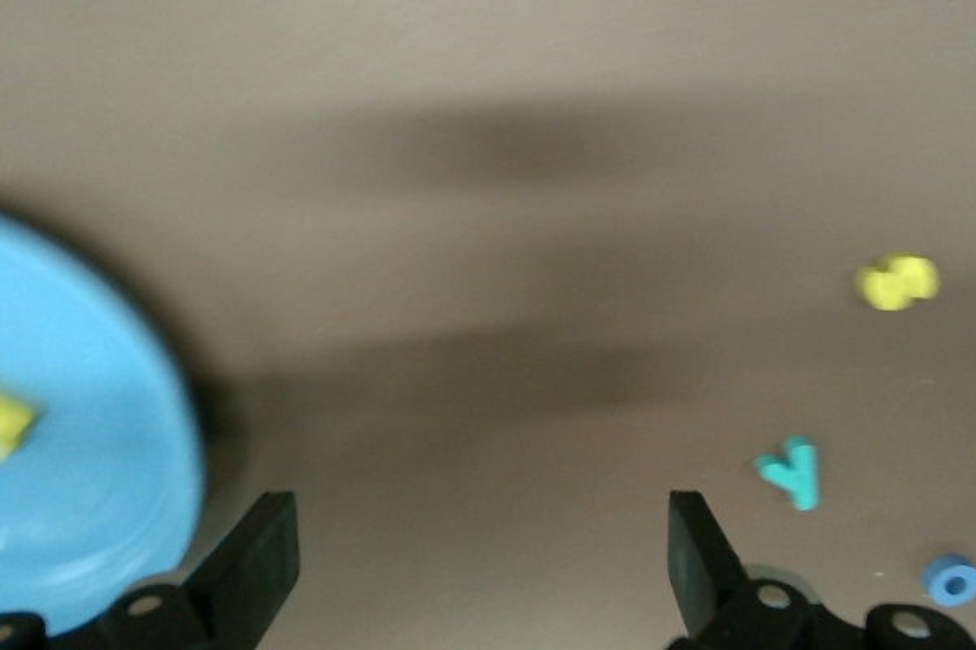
Question for the scene: gripper goes 1 inch ahead in its facing direction — is the blue plate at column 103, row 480 still beyond it? True or false?
True.
The blue plate is on the left or the right of the end effector? Answer in a sentence.
I'd say left.
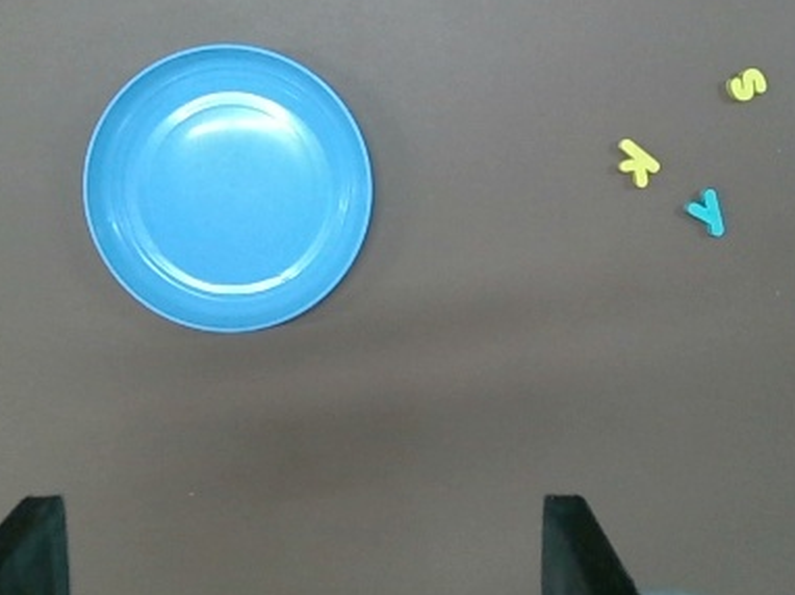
Question for the scene: gripper goes 31 inches ahead in its facing direction — is the blue plate at column 229, row 163 still beyond it? True or false?
False.
The blue plate at column 229, row 163 is on the left or the right of the end effector? Answer in a sentence.
I'd say left.
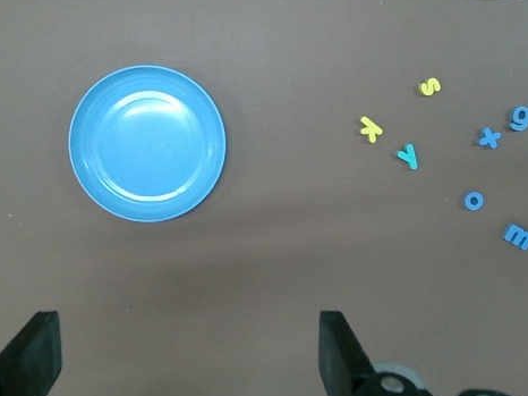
Question for the scene: gripper goes 9 inches ahead in its facing direction — is the blue plate at column 145, row 132 still beyond it? True or false?
True.
The blue plate at column 145, row 132 is on the left or the right of the end effector? Answer in a sentence.
I'd say left.
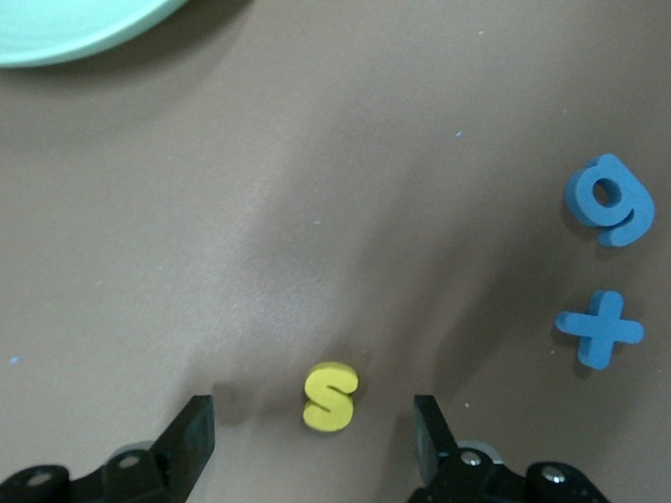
The blue plate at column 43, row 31 is on the left or the right of the end effector? Answer in a sentence.
I'd say left.
